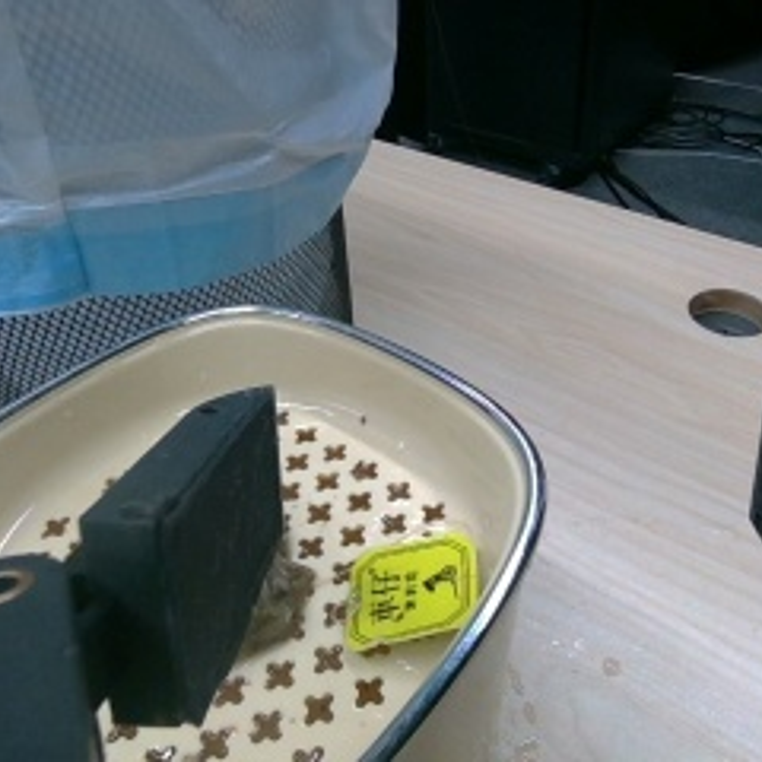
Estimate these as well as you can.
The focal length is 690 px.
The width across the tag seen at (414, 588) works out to 3.3 centimetres.
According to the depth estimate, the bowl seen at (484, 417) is 18.0 centimetres from the camera.
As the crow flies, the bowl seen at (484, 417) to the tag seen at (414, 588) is 4.6 centimetres.
